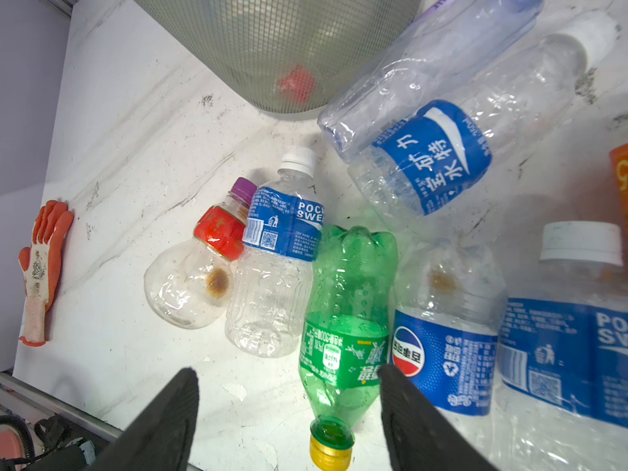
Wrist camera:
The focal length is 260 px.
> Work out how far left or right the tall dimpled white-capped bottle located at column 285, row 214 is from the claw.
0.1 in to the right
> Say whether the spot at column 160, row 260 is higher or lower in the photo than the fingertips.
higher
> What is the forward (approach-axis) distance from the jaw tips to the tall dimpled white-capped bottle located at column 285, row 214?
5.1 in
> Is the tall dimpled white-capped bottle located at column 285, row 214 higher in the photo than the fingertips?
yes
